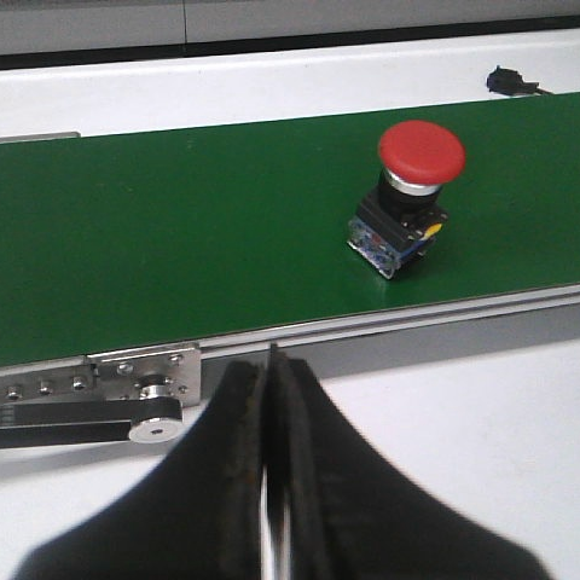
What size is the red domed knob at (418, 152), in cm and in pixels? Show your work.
Real span: about 3.7 cm
Edge pixels: (380, 152), (464, 152)
Span in the image = 464 - 380 = 84 px
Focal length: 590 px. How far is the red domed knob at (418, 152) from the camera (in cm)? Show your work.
Depth = focal length * real span / span in the image = 590 * 3.7 / 84 = 26.0 cm
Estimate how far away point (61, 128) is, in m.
0.464
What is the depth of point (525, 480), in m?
0.325
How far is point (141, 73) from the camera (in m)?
0.510
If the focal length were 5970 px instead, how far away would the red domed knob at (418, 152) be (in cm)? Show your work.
Depth = focal length * real span / span in the image = 5970 * 3.7 / 84 = 263.0 cm
